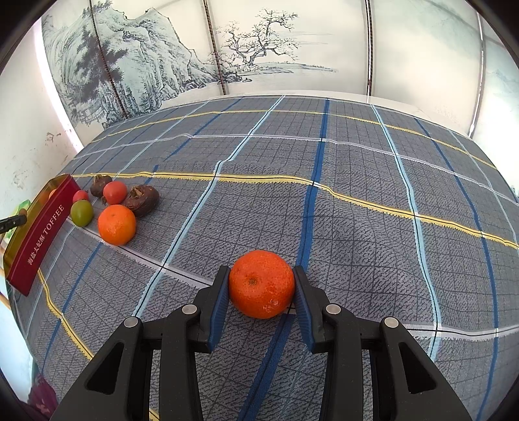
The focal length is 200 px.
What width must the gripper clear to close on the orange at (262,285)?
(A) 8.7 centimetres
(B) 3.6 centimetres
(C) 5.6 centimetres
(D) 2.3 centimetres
(B) 3.6 centimetres
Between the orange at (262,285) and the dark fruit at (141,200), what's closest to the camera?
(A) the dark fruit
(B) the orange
(B) the orange
